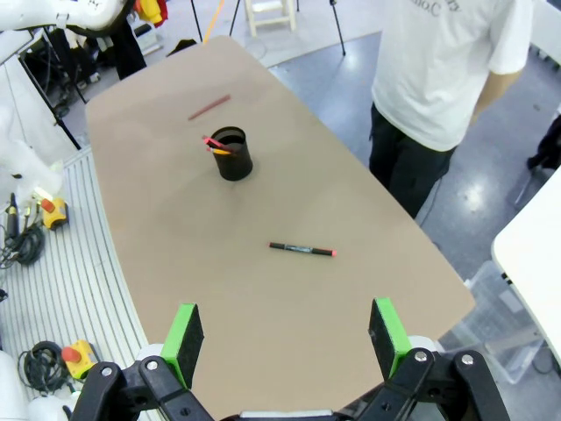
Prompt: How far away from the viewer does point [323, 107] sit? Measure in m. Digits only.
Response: 2.124

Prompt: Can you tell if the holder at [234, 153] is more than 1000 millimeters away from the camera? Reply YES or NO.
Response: NO

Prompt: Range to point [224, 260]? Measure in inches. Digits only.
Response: 25.1

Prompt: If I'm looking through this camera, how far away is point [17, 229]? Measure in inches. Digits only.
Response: 34.2

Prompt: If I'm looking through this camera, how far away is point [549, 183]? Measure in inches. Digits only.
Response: 26.0

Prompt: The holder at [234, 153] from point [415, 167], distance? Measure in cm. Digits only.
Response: 59.1

